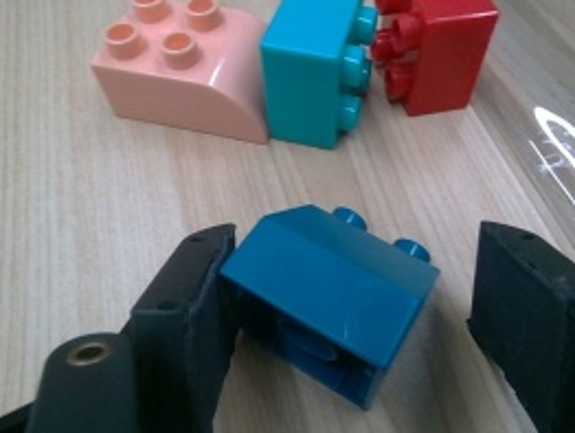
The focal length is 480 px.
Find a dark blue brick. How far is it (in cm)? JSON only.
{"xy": [330, 295], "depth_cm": 7.3}
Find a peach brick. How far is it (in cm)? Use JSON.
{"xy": [174, 64], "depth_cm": 12.2}
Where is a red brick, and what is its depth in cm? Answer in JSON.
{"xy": [440, 36], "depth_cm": 11.7}
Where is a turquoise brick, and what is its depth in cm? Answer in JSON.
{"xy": [314, 60], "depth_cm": 10.8}
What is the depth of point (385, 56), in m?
0.13
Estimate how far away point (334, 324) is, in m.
0.07
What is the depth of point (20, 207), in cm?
12.5
